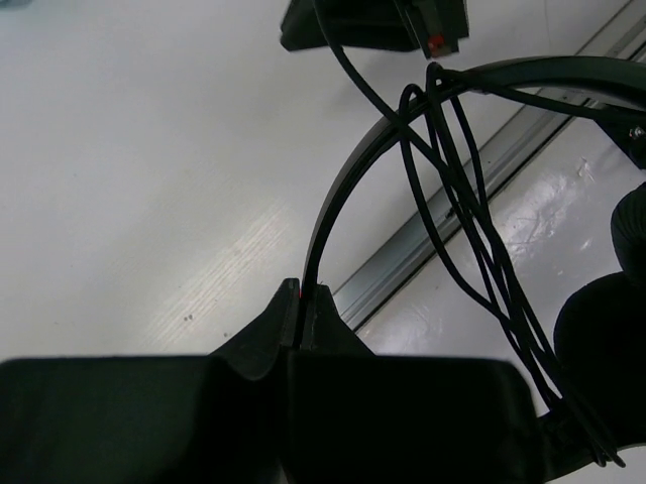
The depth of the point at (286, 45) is 0.22 metres.
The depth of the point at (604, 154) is 0.38 metres.
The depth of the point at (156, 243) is 0.39 metres.
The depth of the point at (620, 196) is 0.38 metres.
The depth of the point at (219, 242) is 0.39 metres.
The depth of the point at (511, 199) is 0.38 metres.
